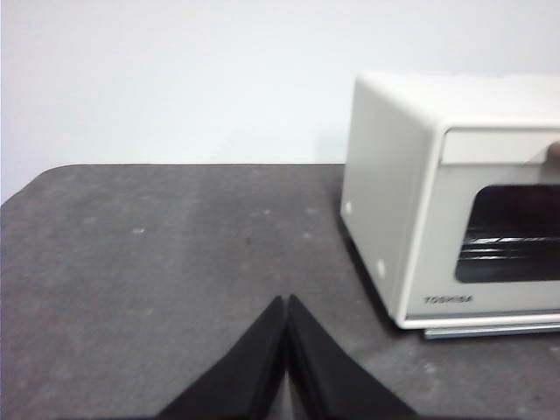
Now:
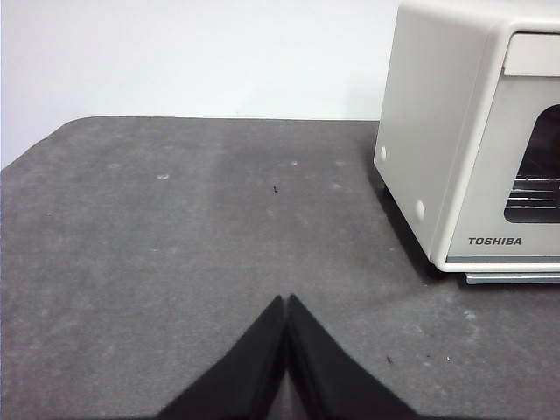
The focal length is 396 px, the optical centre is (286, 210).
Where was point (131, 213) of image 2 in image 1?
[108, 271]
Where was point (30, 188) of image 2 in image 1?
[6, 247]
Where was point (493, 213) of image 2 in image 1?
[444, 276]
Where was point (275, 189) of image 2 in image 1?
[248, 241]
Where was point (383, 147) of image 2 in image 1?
[348, 203]
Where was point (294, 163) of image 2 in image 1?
[267, 211]
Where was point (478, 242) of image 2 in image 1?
[433, 301]
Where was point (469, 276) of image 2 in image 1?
[427, 332]
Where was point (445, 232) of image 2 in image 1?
[403, 293]
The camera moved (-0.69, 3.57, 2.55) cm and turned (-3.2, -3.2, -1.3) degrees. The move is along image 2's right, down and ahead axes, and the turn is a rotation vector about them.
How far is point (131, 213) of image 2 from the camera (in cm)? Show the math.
Match in image 1: (108, 271)
Lens distortion: small
With the camera's turn undone = (108, 271) rotated by (3.2, 3.2, 1.3) degrees = (134, 244)
Shift in y = 244 - 213 = 31 px
Pixels from centre = 244 - 210 = 34 px
Depth = (focal length * move down - pixels from centre * move ahead) / shift = (396 * 3.57 - 34 * 2.55) / 31 = (1413.72 - 86.7) / 31 = 1327.02 / 31 = 42.8 cm
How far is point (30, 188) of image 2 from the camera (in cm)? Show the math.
Match in image 1: (6, 247)
Lens distortion: small
With the camera's turn undone = (6, 247) rotated by (3.2, 3.2, 1.3) degrees = (38, 218)
Shift in y = 218 - 188 = 30 px
Pixels from centre = 218 - 210 = 8 px
Depth = (focal length * move down - pixels from centre * move ahead) / shift = (396 * 3.57 - 8 * 2.55) / 30 = (1413.72 - 20.4) / 30 = 1393.32 / 30 = 46.4 cm
